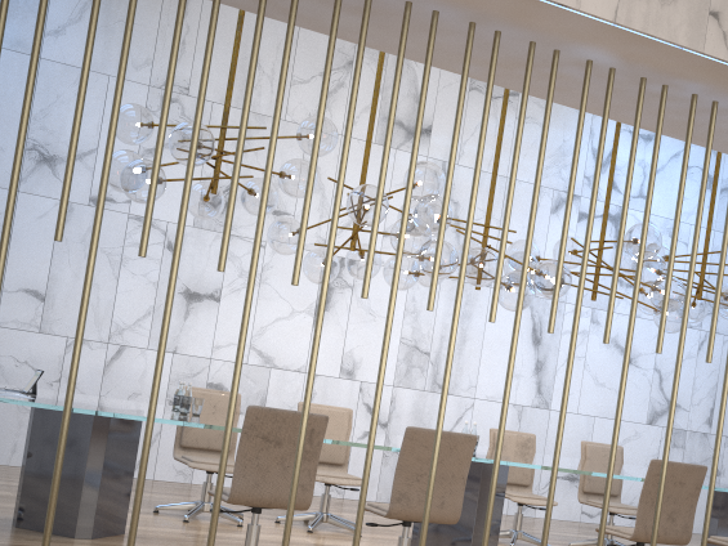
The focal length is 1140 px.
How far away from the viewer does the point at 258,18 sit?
3.62 metres

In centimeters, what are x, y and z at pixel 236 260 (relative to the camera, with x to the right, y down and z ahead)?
(-126, -11, 1158)

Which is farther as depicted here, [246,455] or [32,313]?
[32,313]

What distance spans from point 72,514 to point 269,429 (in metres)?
1.53

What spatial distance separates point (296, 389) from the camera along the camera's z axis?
11771mm

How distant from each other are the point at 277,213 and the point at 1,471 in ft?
12.0

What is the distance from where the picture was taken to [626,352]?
13.5 feet

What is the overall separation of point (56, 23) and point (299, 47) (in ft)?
7.75

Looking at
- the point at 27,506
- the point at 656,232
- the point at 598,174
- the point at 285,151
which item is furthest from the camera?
the point at 285,151

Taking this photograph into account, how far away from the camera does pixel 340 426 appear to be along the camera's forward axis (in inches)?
378

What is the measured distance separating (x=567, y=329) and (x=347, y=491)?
3.22m

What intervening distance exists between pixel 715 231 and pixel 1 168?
8.26 meters

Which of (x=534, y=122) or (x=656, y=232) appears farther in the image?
(x=534, y=122)

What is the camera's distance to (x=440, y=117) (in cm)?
1251

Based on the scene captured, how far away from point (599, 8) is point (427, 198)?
13.2ft

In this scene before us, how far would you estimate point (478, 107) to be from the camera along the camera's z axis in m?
12.7

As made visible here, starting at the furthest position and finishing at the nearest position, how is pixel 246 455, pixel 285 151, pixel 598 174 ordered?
pixel 285 151
pixel 246 455
pixel 598 174

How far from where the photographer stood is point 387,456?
1213 cm

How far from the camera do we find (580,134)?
4.06 m

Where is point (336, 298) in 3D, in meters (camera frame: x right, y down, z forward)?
(-0.28, 0.27, 11.97)

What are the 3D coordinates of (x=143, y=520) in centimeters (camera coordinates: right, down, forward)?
(-159, 179, 830)

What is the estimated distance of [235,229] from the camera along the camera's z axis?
456 inches

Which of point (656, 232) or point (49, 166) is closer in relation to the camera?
point (656, 232)
